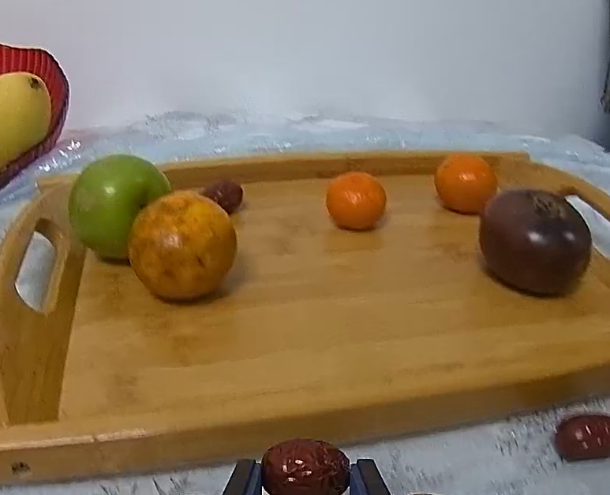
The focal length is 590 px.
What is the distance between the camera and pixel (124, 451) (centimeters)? 19
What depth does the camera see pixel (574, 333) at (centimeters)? 28
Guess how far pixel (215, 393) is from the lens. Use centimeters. 23
